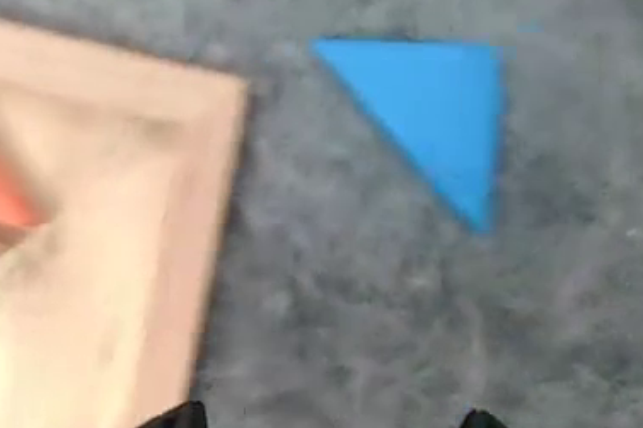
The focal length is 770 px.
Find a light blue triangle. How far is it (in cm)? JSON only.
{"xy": [430, 108], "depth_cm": 14.2}
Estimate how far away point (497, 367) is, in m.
0.156
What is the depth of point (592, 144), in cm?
15.2
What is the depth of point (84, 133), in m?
0.146
